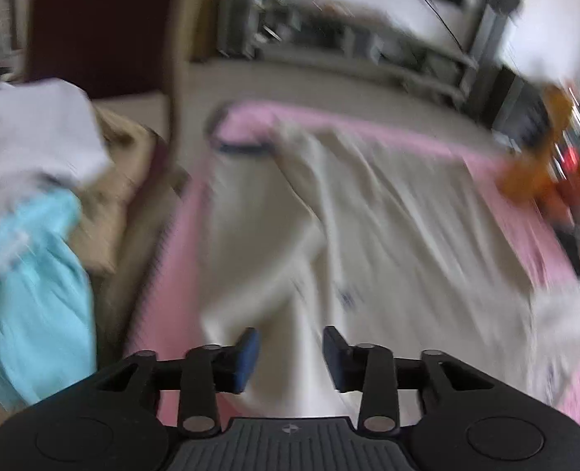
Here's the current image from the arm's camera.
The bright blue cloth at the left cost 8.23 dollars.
<question>From the camera's point of view, is the pink-covered table at 538,234 more than 10 in away?</question>
<answer>yes</answer>
<question>What's the depth of the cream garment at 372,225 in this frame? [inches]</question>
<answer>14.8 in</answer>
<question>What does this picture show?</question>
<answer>A black two-fingered gripper is in front of a pale garment laid out on a pink surface, with more cloth piled at the left.</answer>
<question>Please report the distance between the lens and the spot at pixel 427,247. [inches]</question>
<answer>14.4 in</answer>
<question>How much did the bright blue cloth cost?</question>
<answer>The bright blue cloth cost 8.23 dollars.</answer>
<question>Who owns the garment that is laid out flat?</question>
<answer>Can't tell from the photo</answer>
<question>How far does the spot at pixel 320,266 sit from the spot at pixel 452,58? [inches]</question>
<answer>93.9 in</answer>
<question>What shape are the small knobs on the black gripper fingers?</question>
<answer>Rounded</answer>
